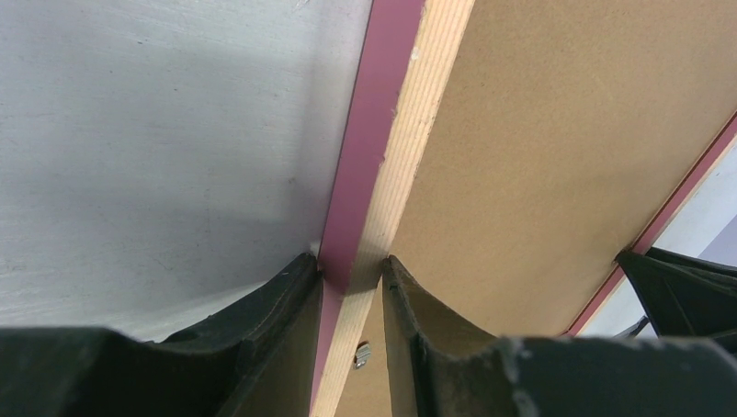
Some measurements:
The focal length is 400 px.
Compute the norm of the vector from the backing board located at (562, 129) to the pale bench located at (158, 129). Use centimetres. 16.2
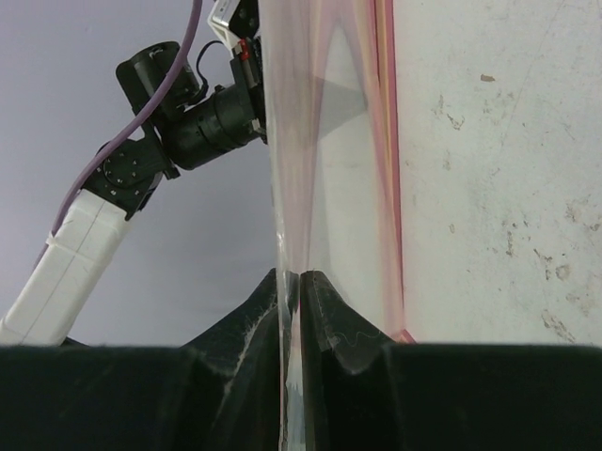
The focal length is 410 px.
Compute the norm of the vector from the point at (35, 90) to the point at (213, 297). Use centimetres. 41.7
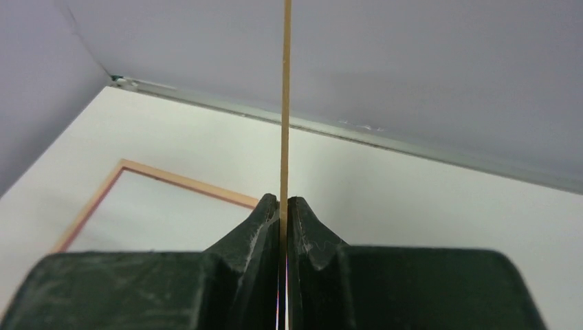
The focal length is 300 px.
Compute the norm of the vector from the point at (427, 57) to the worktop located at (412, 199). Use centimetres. 23.4
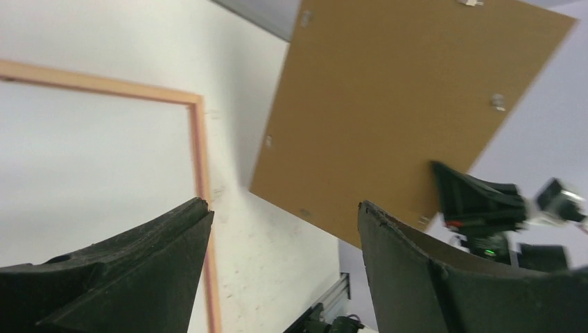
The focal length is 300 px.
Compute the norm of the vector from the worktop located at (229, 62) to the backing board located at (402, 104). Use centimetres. 33.1
